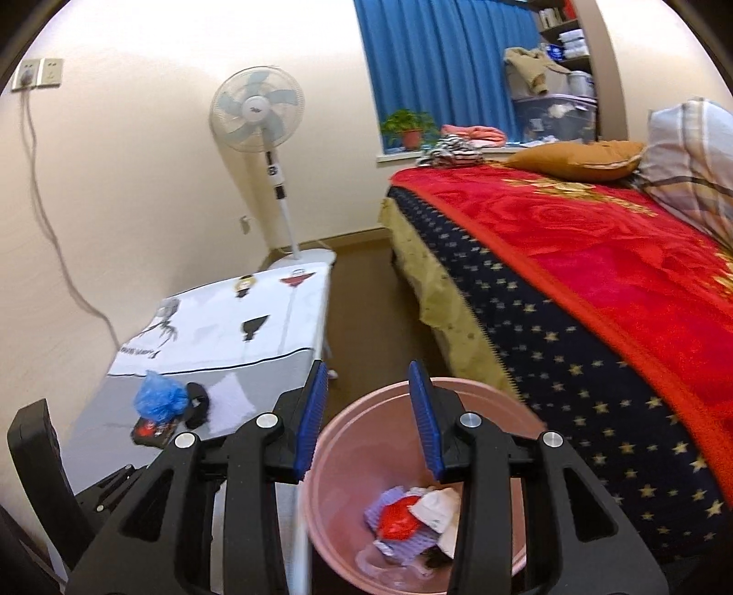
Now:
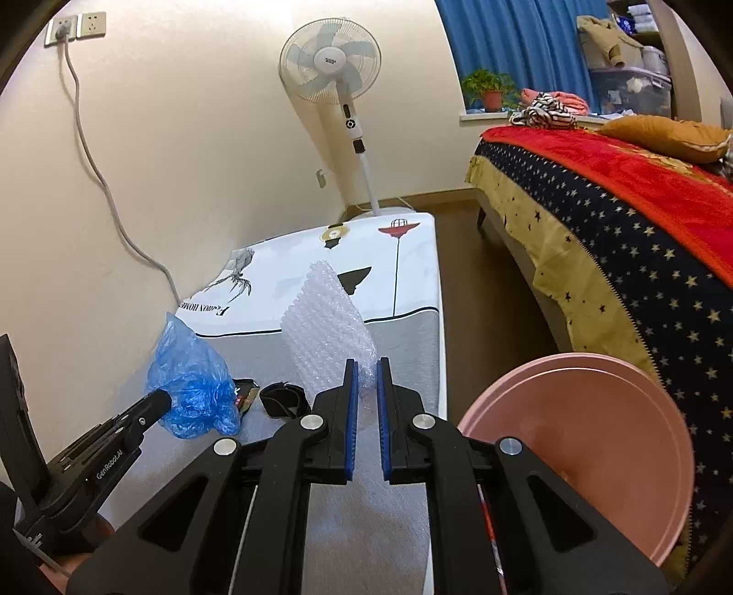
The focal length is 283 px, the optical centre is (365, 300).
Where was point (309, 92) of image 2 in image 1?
[235, 141]
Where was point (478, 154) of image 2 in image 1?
[388, 195]
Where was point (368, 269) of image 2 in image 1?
[266, 317]
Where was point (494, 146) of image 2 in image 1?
[397, 190]
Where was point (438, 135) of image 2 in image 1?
[356, 178]
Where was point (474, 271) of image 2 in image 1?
[386, 307]
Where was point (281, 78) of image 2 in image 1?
[211, 127]
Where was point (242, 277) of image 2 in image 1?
[169, 324]
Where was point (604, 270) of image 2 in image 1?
[469, 303]
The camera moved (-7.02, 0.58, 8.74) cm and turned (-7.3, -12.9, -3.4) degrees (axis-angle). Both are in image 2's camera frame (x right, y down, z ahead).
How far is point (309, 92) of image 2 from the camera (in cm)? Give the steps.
In image 1: (235, 141)
Lens distortion: too large to triangulate
Depth by eye ~ 99.2 cm
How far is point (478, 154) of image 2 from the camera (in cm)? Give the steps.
In image 1: (388, 195)
Lens distortion: too large to triangulate
Depth by eye ~ 93.3 cm
